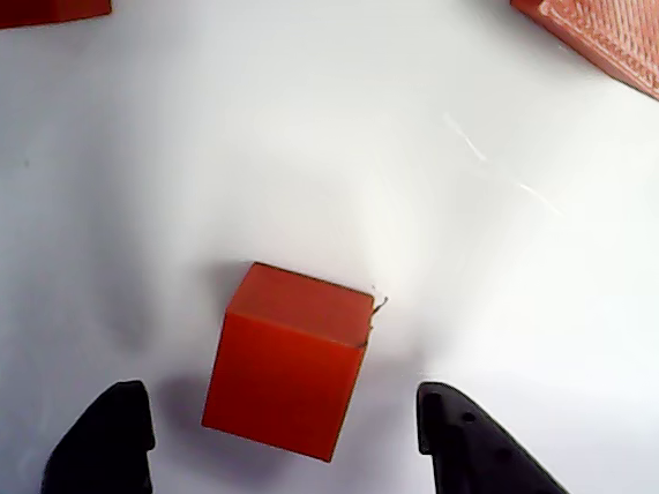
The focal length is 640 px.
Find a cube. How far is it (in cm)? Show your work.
Pixel: (296, 329)
Edges: (221, 341), (355, 379)
Apparent span = √((355 − 221)² + (379 − 341)²) = 139 px
Real span ≈ 1.9 cm
Distance from the camera = focal length × real span / apparent span = 640 × 1.9 / 139 = 8.7 cm
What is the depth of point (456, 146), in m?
0.093
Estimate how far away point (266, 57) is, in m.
0.090
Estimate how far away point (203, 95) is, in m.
0.093
